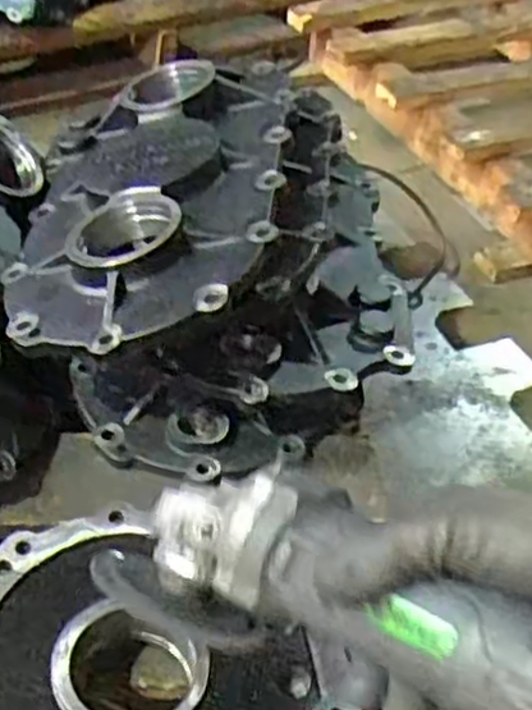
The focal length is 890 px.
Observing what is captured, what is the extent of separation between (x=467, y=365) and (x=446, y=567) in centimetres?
63.2

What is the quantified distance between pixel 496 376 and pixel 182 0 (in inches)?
29.88

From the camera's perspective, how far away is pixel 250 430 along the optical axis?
66.5 cm

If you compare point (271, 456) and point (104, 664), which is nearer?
point (104, 664)

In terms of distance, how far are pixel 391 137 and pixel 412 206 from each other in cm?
24.1

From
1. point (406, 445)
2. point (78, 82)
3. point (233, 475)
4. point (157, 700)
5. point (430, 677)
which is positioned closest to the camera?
point (430, 677)

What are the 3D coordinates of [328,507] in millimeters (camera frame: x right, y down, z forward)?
(28, 69, 403)

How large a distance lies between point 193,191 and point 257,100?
0.137 metres

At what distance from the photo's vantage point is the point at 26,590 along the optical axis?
0.521 metres

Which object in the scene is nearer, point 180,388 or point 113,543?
point 113,543

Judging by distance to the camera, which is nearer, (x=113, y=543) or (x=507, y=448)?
(x=113, y=543)

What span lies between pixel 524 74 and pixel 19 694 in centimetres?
106.0

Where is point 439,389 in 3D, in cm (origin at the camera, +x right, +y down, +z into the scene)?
(18.0, 3.7, 95.1)

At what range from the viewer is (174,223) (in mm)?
623

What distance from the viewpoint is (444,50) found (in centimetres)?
132.2

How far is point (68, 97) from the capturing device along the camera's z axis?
1.315 metres

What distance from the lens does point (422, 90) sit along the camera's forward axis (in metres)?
1.185

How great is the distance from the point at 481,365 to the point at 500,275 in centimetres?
14.7

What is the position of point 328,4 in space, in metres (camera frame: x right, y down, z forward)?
(0.087, -0.501, 1.340)

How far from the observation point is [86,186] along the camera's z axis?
692mm

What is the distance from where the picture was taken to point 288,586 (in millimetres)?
396

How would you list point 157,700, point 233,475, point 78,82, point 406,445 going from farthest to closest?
1. point 78,82
2. point 406,445
3. point 233,475
4. point 157,700

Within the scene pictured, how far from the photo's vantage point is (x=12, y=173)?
0.775 metres
